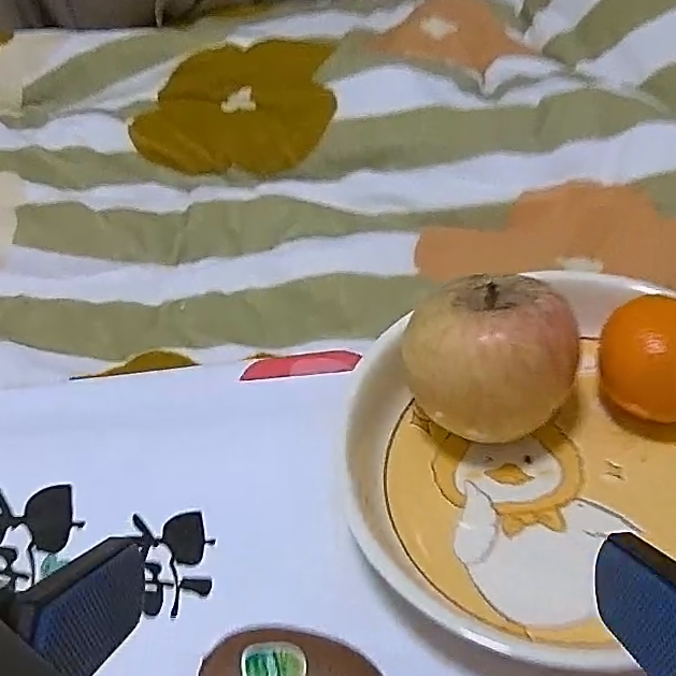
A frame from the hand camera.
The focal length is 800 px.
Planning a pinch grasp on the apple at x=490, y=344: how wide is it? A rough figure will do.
0.07 meters

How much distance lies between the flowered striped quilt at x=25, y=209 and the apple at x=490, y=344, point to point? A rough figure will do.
0.68 meters

